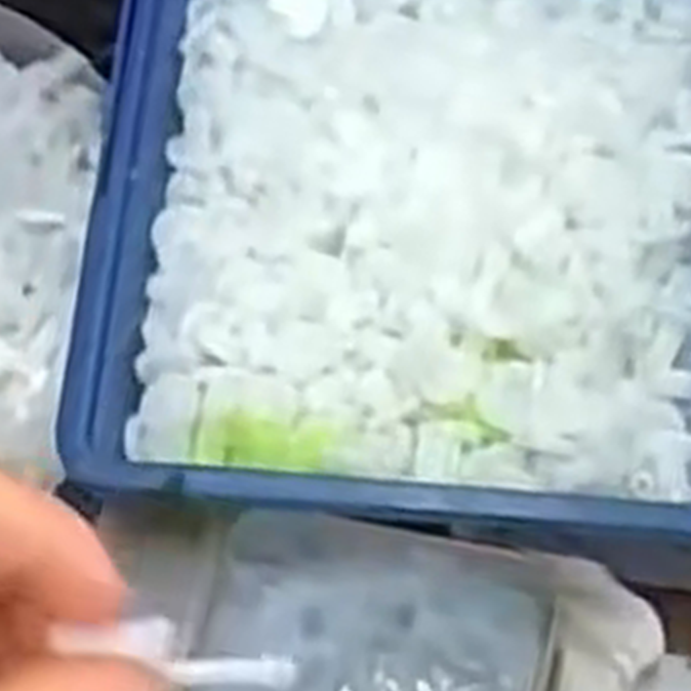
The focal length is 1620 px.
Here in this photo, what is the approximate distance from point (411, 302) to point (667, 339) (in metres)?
0.055

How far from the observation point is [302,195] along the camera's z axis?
363 mm

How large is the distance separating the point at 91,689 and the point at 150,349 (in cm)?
10.9

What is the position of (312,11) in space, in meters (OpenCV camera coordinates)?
(-0.008, -0.077, 0.384)

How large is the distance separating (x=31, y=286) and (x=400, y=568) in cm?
10.6

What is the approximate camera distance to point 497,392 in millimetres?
345

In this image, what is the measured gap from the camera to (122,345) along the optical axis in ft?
1.138

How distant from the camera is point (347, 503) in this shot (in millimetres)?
330

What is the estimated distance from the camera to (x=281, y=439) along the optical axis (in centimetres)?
34.0

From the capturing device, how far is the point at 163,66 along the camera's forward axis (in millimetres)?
371

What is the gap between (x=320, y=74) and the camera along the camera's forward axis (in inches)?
14.72

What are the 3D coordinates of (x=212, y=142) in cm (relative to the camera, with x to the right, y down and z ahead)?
(-3.0, -4.5, 37.0)

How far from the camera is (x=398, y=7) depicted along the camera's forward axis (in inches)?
15.04

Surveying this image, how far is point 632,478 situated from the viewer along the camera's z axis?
1.067ft

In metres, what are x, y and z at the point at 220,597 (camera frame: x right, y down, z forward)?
(-0.027, 0.054, 0.341)

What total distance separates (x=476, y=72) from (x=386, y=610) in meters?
0.122
